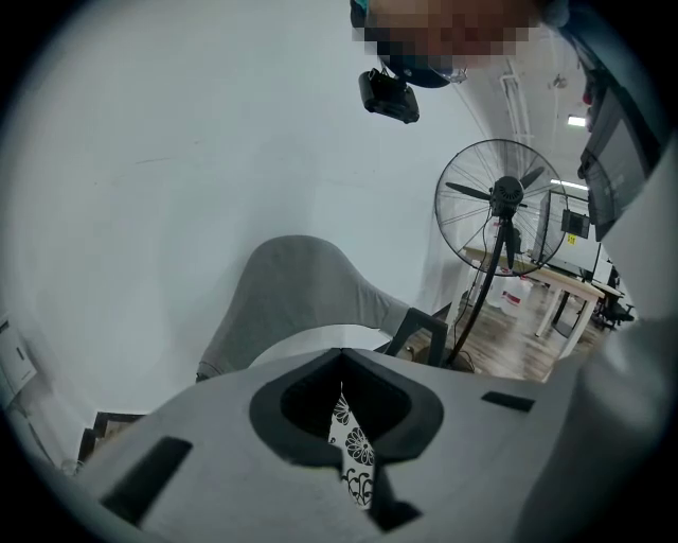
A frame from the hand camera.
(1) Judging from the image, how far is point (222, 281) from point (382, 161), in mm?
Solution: 744
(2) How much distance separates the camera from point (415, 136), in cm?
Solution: 65.1
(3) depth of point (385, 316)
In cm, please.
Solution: 46.7
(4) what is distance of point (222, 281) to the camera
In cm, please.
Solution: 40.2
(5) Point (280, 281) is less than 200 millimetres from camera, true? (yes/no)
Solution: no
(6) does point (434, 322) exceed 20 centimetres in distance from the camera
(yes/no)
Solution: yes
